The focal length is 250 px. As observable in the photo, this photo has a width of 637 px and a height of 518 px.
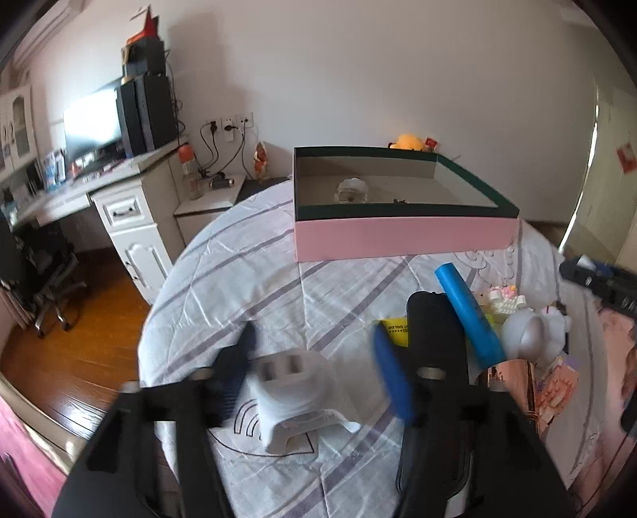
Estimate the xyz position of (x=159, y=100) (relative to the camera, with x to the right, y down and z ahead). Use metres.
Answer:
(-0.701, -0.740, 0.774)

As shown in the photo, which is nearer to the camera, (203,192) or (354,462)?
(354,462)

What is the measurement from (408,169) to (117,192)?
3.229 feet

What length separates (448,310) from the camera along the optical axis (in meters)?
0.155

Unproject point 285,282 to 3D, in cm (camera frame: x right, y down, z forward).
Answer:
(-2.4, 1.7, 21.6)

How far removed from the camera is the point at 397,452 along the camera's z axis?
0.336ft

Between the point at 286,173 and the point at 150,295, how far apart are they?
988 millimetres

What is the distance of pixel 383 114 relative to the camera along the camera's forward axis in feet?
3.711

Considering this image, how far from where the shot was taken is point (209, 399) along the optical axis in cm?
6.7

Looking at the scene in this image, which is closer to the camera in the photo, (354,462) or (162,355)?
(354,462)

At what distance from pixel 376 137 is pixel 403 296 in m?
1.277

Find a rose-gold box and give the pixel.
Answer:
(514, 383)

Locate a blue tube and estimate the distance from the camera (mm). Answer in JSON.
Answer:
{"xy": [468, 315], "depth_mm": 142}

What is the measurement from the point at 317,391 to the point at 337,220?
15.0cm

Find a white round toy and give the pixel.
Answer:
[530, 337]

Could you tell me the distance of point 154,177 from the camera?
78.6 centimetres

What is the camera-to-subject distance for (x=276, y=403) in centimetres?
10.0

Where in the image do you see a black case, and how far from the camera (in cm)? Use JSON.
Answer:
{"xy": [436, 331], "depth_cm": 14.6}

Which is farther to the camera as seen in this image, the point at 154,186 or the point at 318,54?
the point at 318,54

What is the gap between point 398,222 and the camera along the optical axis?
0.220 m

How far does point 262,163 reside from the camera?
3.792ft
